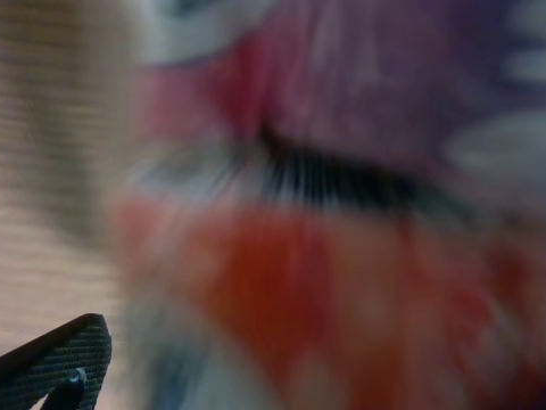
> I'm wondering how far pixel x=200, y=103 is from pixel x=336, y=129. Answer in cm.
3.3
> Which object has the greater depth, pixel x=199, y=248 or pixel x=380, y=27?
pixel x=199, y=248
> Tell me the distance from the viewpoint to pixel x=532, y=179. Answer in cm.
8.8
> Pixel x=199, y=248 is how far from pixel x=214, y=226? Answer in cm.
0.9
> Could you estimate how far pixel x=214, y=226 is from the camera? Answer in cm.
10.2
